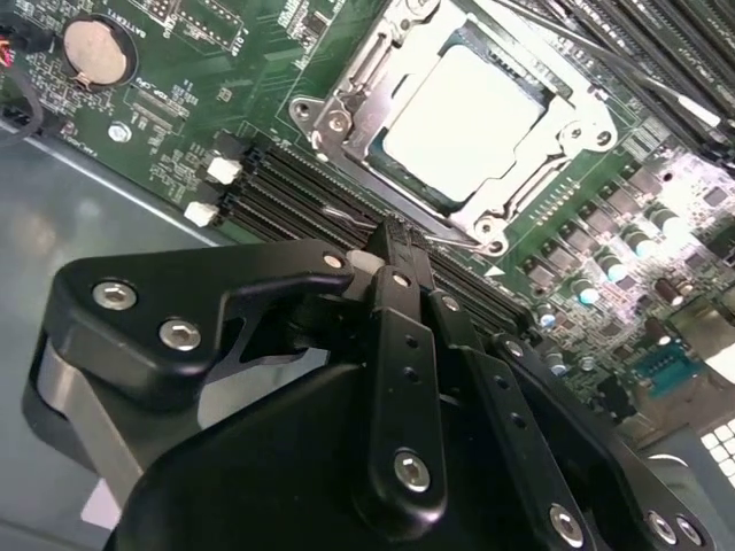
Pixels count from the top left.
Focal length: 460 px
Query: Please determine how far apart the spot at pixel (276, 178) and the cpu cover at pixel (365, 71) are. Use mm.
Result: Around 51 mm
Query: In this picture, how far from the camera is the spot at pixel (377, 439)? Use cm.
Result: Around 6.5 cm
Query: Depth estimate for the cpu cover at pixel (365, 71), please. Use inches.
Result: Around 5.9 in
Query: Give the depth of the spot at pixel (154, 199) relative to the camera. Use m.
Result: Around 0.181 m
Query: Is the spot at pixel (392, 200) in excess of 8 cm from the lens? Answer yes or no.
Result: Yes
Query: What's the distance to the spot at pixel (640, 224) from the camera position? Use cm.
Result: Around 18.2 cm
